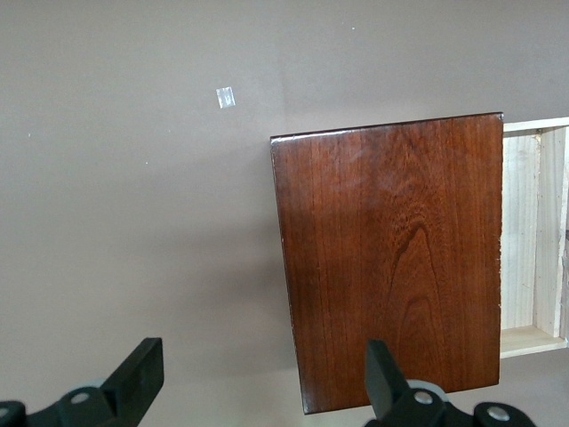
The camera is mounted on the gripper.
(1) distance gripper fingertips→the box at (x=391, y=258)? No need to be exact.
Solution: 27 cm.
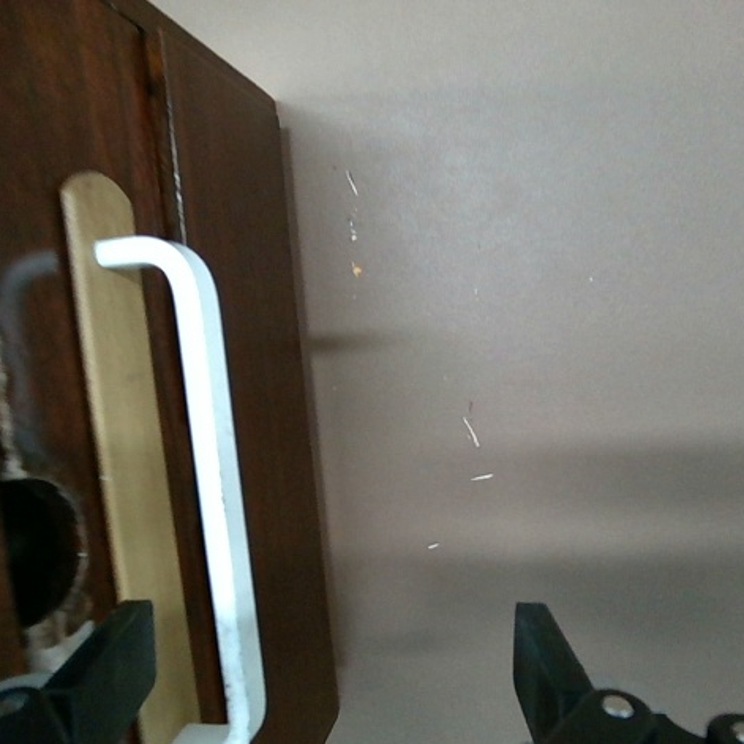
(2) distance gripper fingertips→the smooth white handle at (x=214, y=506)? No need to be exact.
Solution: 5 cm.
